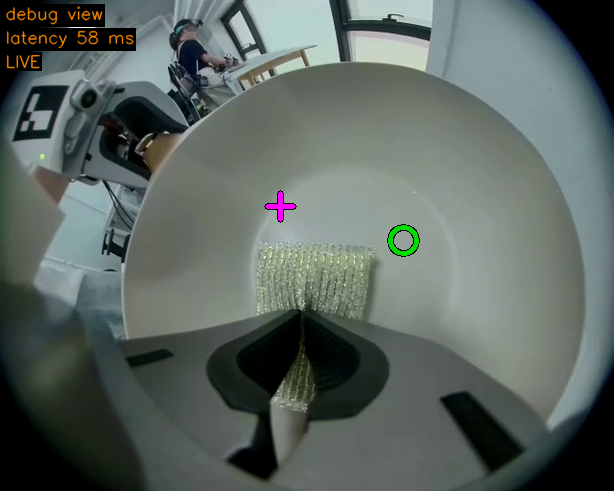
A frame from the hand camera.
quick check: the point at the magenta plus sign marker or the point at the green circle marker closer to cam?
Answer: point at the green circle marker
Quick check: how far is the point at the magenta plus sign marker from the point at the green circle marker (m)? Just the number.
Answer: 0.130
